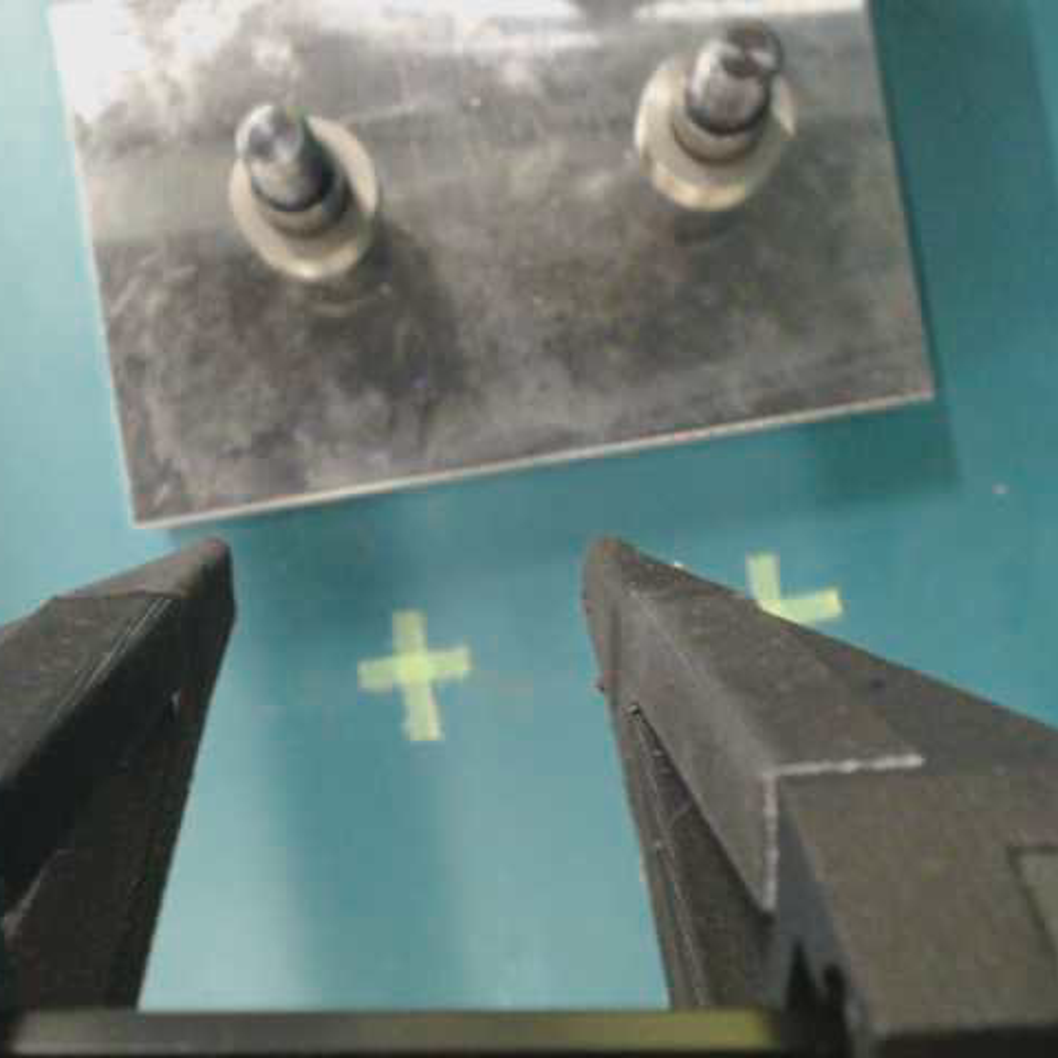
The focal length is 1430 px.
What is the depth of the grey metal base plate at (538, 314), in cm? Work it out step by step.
Real size ≈ 14.6 cm
Edge pixels: (98, 266), (890, 136)
Size in the image = √((890 - 98)² + (266 - 136)²) = 803 px
Distance = focal length · real size / size in the image = 1430 · 14.6 / 803 = 26.0 cm
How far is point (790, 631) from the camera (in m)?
0.117
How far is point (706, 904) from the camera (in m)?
0.120
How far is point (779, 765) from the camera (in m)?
0.091
